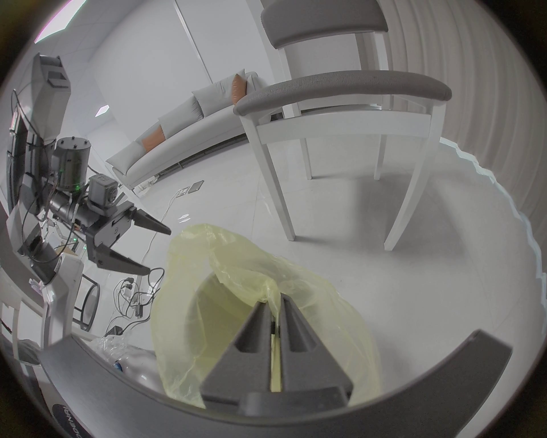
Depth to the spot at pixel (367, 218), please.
48 cm.
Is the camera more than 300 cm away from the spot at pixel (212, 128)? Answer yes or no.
No.
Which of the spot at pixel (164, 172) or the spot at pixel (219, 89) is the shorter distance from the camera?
The spot at pixel (219, 89).
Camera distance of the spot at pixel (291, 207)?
64 cm.
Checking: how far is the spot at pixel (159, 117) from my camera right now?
159 cm.
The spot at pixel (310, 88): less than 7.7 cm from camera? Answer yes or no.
No.
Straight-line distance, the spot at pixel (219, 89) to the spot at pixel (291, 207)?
185 cm.
